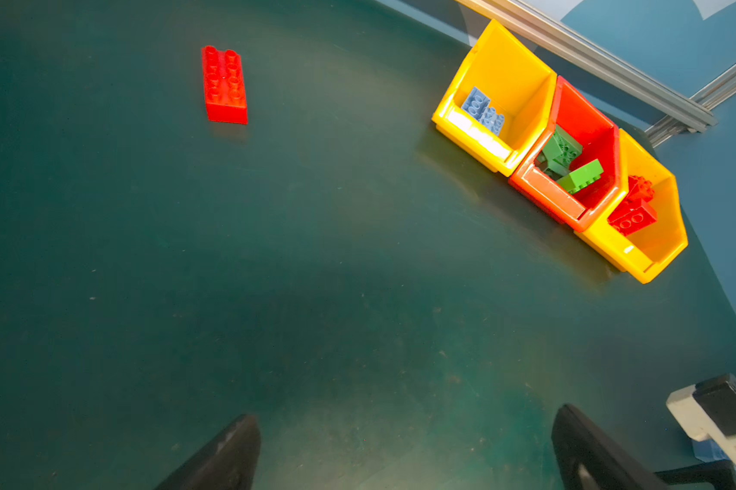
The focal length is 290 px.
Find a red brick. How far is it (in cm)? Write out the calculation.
Position in the image: (224, 83)
Edge pixels: (221, 51), (227, 122)
Span in pixels = √((227 - 221)² + (122 - 51)²) = 71 px
Actual span ≈ 6.5 cm
Distance = focal length × actual span / span in pixels = 290 × 6.5 / 71 = 26.5 cm
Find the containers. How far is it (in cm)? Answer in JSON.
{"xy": [499, 61], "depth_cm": 42.9}
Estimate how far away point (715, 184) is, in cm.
62.2
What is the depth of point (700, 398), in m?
0.222
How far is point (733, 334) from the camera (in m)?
0.508
